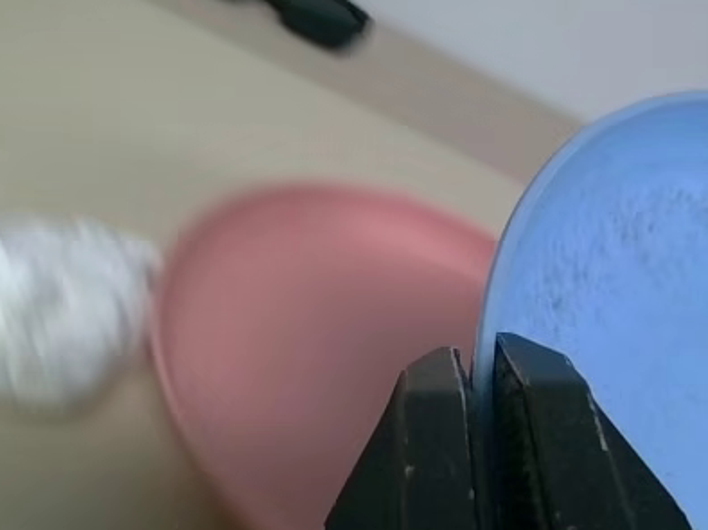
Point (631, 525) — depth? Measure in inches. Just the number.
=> 2.4
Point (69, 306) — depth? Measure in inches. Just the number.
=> 7.2
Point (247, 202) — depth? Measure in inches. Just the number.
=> 10.4
